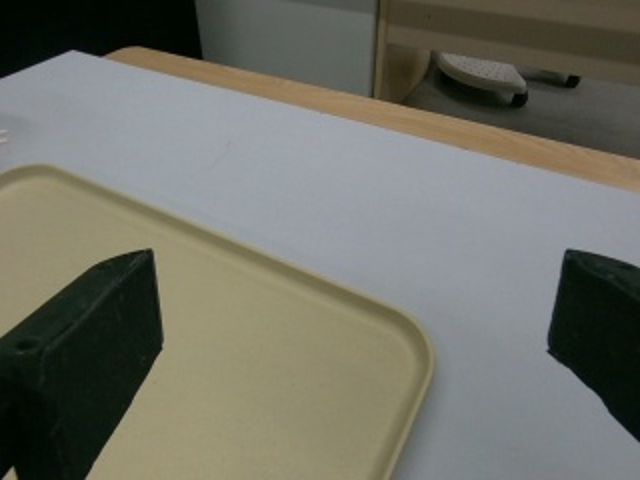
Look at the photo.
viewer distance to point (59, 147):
41.1 centimetres
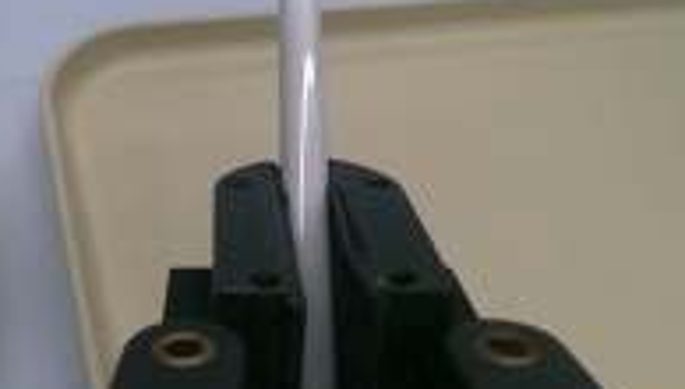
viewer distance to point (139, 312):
19.1 centimetres
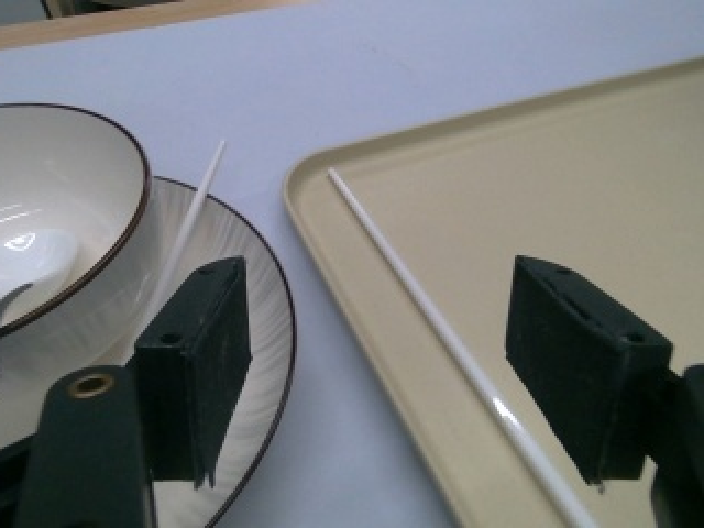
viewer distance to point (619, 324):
7.6 centimetres
